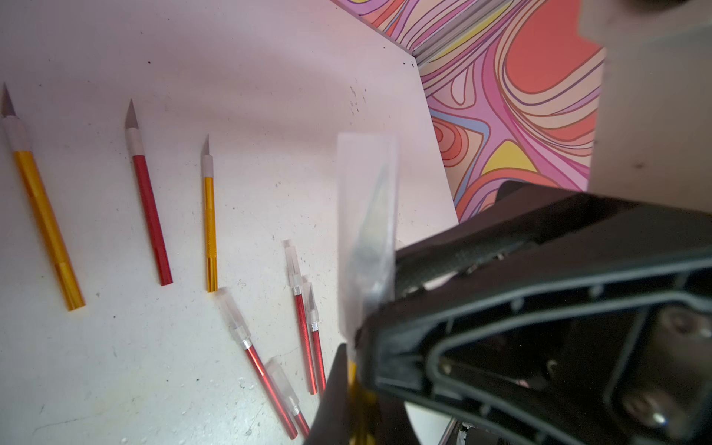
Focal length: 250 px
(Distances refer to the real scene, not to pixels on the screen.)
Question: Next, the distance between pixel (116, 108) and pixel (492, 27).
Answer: 72.5 centimetres

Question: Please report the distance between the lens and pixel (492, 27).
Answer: 58.4 centimetres

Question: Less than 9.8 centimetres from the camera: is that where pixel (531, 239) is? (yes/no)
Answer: yes

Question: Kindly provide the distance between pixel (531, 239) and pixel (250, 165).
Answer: 24.9 centimetres

